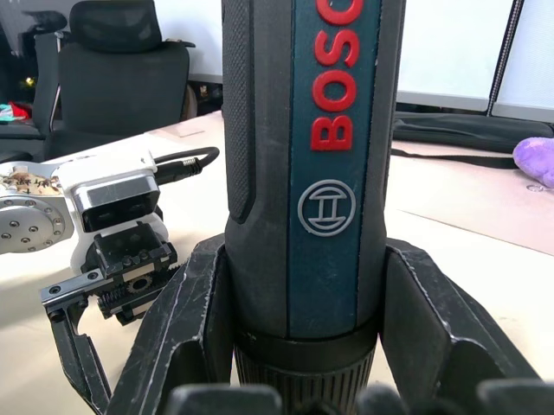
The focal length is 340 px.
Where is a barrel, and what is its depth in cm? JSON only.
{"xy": [312, 147], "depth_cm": 6.3}
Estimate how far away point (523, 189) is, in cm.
40.2
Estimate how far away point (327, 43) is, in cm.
6.0
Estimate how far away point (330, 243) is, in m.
0.067
